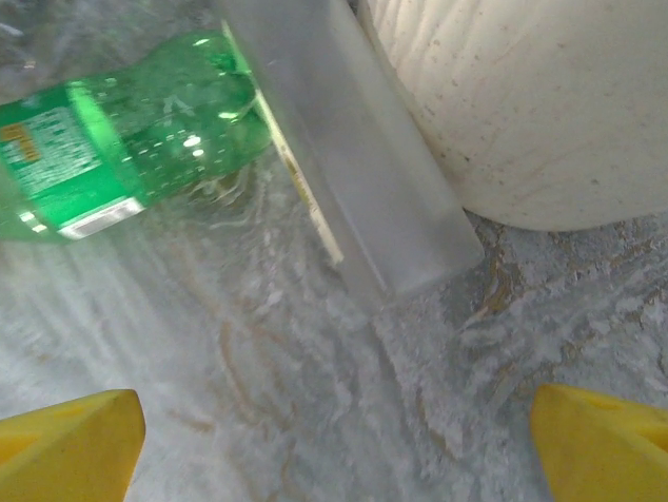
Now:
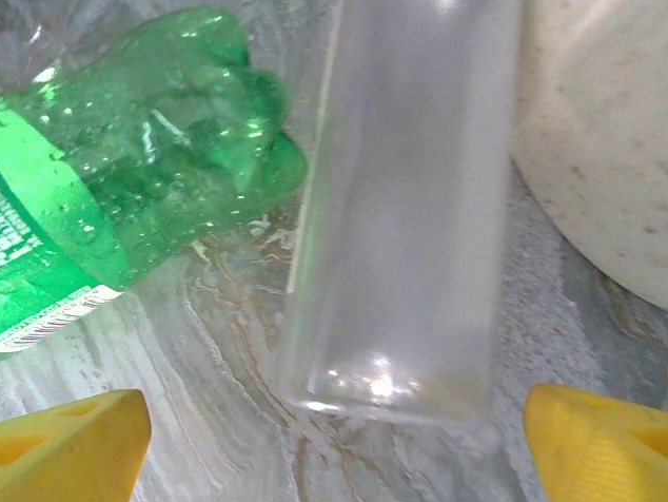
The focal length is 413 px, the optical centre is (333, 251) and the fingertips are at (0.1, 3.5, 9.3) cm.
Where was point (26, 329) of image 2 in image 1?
[84, 220]
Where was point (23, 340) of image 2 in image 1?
[80, 228]
